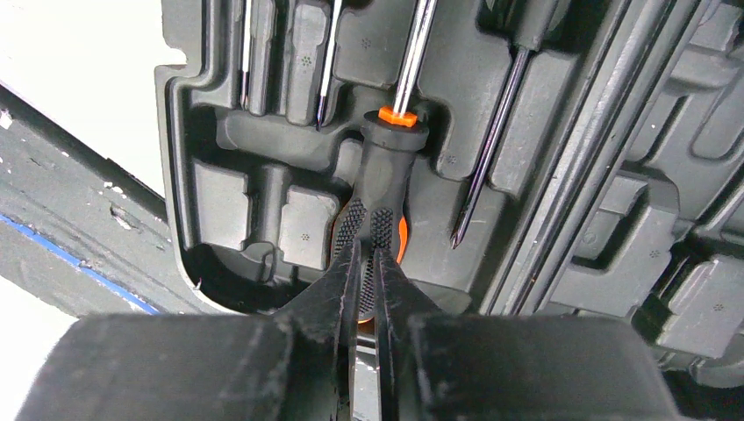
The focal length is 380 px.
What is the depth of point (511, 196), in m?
0.15
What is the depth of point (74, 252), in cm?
21.1
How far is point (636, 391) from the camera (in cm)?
3.1
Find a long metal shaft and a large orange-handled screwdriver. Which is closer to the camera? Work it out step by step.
Long metal shaft: pixel (523, 53), depth ≈ 12.4 cm
Large orange-handled screwdriver: pixel (370, 221), depth ≈ 14.8 cm
Comparison: 12.4 < 14.8
Closer: long metal shaft
